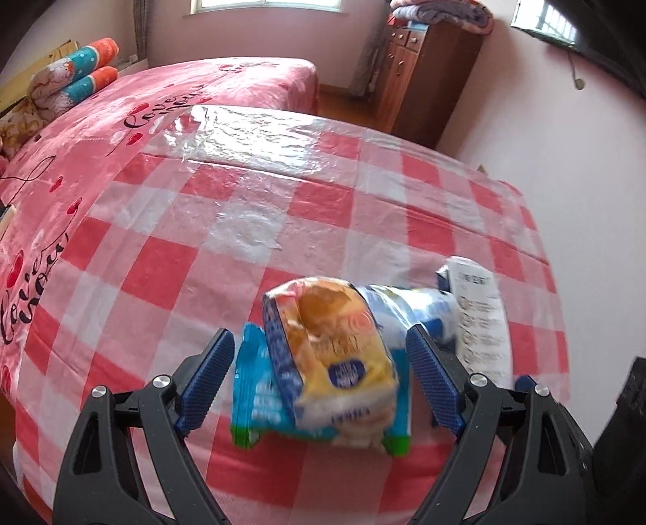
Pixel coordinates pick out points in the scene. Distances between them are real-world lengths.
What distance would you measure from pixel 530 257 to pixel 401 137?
128.5 cm

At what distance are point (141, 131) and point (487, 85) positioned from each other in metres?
1.370

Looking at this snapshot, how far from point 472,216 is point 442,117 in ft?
4.169

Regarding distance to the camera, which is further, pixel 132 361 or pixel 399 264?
pixel 399 264

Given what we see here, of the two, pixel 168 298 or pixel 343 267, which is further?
pixel 343 267

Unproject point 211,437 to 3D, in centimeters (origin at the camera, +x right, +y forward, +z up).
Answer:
(-6.8, 11.6, -10.8)

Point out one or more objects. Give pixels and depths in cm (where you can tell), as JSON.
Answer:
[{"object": "pink bed", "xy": [101, 133]}, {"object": "white milk carton", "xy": [477, 319], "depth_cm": 15.9}, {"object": "yellow bread wrapper", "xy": [339, 355], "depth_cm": 11.3}]

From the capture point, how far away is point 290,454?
0.390ft

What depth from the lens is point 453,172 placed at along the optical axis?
0.310 meters

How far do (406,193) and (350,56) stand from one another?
7.446 feet

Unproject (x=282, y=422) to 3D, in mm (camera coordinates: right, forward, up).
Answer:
(-18, 101, -76)

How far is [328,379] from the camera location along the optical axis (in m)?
0.107

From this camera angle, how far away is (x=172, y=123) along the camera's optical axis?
28.2cm

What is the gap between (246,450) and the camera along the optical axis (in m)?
0.116

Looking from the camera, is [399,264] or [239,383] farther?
[399,264]

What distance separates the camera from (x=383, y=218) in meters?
0.231

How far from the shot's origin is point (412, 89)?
39.87 inches

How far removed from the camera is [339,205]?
231 mm
